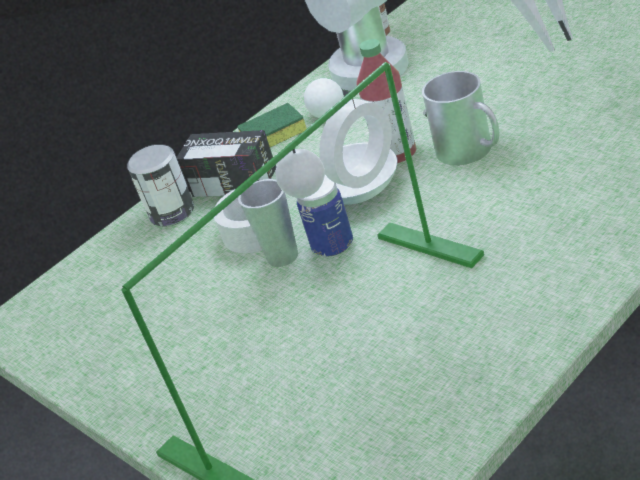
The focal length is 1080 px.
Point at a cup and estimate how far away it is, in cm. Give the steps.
Pixel: (270, 221)
Edge pixels: (254, 231), (289, 214)
Apparent size = sqrt((289 - 254)^2 + (231 - 214)^2) = 39 px
Real size ≈ 5.4 cm
Depth = focal length * real size / apparent size = 1080 * 5.4 / 39 = 149.5 cm
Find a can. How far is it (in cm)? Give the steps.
Pixel: (161, 185)
Edge pixels: (146, 148), (175, 223)
Apparent size = sqrt((175 - 146)^2 + (223 - 148)^2) = 80 px
Real size ≈ 12.4 cm
Depth = focal length * real size / apparent size = 1080 * 12.4 / 80 = 167.4 cm
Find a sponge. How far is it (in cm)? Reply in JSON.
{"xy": [277, 124], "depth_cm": 178.7}
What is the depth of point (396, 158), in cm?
160.4
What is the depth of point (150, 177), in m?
1.62
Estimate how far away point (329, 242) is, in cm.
149.9
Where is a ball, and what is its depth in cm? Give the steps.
Pixel: (322, 96)
Edge pixels: (306, 107), (335, 83)
Apparent size = sqrt((335 - 306)^2 + (107 - 83)^2) = 38 px
Real size ≈ 6.3 cm
Depth = focal length * real size / apparent size = 1080 * 6.3 / 38 = 179.1 cm
